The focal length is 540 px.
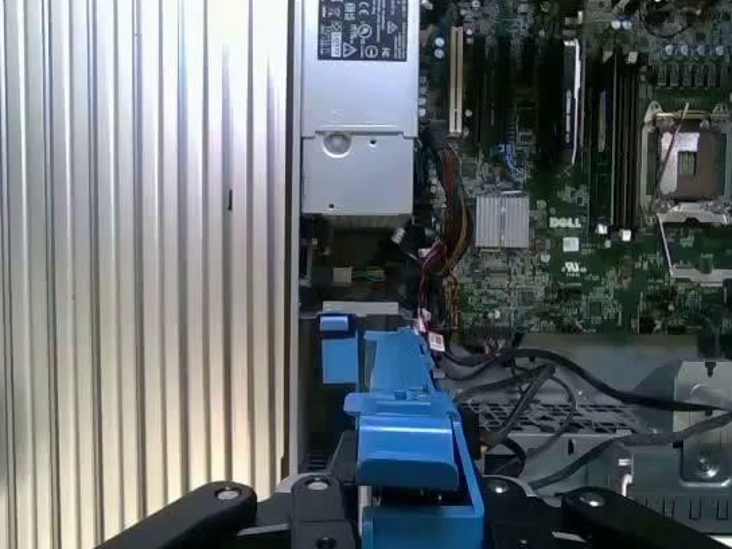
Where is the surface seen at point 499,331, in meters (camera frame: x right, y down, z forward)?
(0.112, 0.048, 0.448)

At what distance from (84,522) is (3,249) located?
0.830 feet

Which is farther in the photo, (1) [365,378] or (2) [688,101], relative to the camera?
(2) [688,101]

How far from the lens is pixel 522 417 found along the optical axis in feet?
1.35

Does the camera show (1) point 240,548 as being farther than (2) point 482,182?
No

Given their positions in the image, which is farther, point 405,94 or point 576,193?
point 576,193

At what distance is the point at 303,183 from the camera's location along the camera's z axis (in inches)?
11.81

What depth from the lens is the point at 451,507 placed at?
0.10 meters

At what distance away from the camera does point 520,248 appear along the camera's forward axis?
0.45 metres

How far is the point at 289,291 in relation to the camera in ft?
0.99

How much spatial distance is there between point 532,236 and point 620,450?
189 mm

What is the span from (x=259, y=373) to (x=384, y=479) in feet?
1.23

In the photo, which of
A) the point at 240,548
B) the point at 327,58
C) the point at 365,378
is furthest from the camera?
the point at 365,378

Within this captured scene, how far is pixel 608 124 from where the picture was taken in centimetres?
43.4

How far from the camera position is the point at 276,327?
465mm

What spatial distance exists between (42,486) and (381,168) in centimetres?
41.8

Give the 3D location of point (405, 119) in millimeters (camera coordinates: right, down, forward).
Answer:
(22, -87, 301)

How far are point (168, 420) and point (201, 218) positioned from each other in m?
0.18

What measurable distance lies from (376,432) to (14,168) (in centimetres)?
48.4

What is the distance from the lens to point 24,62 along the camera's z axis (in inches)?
18.09

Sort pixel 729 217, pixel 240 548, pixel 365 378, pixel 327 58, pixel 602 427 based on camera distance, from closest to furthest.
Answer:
pixel 240 548
pixel 327 58
pixel 365 378
pixel 602 427
pixel 729 217

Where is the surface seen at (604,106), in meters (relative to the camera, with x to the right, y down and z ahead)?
(0.192, -0.134, 0.433)

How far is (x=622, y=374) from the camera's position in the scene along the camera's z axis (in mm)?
465
